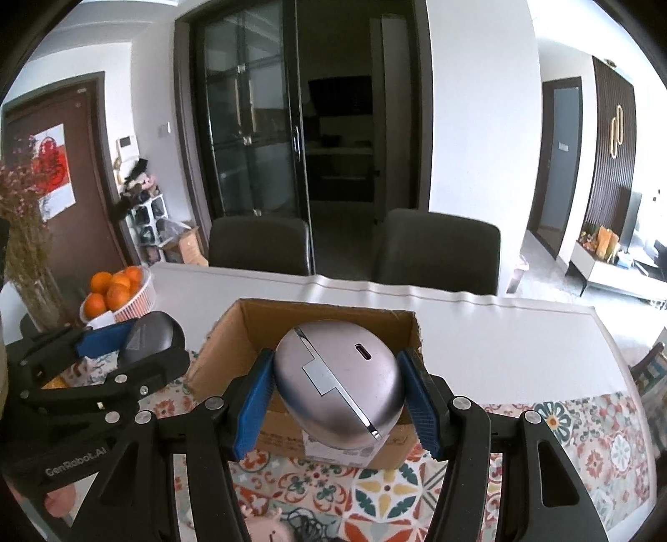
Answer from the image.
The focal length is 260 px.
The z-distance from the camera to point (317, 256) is 220 centimeters.
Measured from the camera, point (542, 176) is 234 centimeters away.
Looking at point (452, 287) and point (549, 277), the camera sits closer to point (452, 287).
